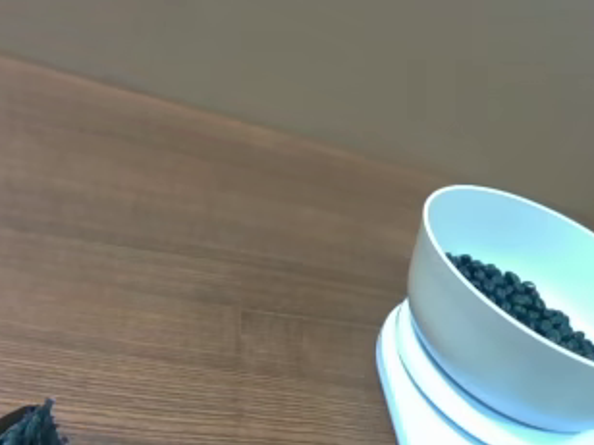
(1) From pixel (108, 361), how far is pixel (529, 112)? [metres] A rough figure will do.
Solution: 0.50
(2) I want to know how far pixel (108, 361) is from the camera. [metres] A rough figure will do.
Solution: 0.32
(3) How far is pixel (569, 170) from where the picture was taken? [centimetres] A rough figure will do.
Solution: 69
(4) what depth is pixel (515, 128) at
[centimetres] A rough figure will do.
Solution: 65
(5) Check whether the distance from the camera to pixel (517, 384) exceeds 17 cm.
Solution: Yes.
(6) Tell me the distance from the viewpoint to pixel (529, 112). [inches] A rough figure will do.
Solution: 25
